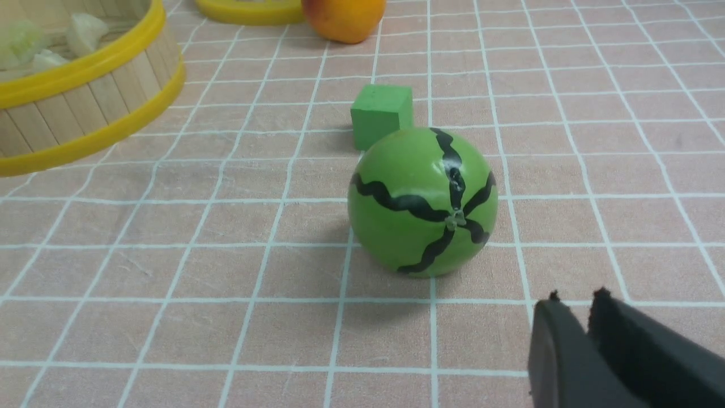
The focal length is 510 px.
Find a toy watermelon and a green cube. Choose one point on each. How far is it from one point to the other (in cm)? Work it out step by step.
Toy watermelon: at (423, 191), depth ~ 22.5 cm
Green cube: at (381, 111), depth ~ 33.5 cm
Offset in the image plane ~ 6.0 cm
Depth offset = 33.5 - 22.5 = 11.0 cm
Straight-line distance = sqrt(offset in the image plane**2 + depth offset**2) = sqrt(6.0**2 + 11.0**2) = 12.5 cm
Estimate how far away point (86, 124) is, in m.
0.376
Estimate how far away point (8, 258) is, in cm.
31.3
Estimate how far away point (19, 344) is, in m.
0.265
